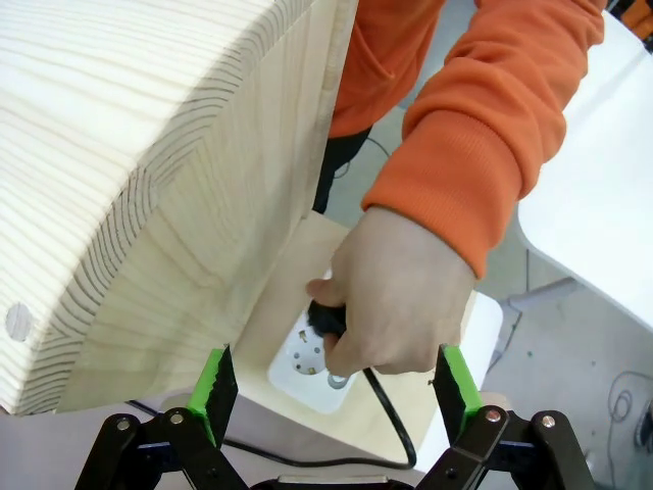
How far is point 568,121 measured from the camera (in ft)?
1.928

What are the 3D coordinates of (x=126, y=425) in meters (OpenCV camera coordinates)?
(-0.057, 0.048, 0.085)

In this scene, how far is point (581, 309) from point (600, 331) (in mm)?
176

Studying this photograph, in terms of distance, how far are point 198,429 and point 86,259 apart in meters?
0.054

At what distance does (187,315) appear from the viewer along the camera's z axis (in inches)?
6.23

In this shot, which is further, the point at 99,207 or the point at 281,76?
the point at 281,76

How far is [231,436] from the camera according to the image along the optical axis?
1.165ft

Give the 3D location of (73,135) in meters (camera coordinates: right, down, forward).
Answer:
(-0.061, -0.028, 0.071)

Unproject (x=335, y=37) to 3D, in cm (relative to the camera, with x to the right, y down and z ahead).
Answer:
(0.4, -11.0, 16.6)

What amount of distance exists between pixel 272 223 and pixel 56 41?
18.5cm

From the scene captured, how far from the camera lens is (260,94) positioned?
0.119 m

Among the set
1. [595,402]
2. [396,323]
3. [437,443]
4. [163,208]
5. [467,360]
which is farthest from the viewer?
[595,402]

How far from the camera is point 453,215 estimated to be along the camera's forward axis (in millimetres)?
205

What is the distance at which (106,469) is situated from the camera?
6.8cm

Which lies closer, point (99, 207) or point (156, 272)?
point (99, 207)

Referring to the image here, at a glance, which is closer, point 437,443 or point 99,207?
point 99,207

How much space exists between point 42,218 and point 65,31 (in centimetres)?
6.9

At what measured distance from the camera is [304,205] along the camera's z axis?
35.3 centimetres

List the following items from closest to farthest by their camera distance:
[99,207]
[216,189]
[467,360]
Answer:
[99,207] → [216,189] → [467,360]

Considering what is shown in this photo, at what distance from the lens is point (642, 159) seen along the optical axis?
24.26 inches

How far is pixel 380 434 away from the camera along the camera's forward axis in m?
0.327

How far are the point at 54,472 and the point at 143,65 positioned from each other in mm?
481

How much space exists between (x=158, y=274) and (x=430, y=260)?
0.489 feet
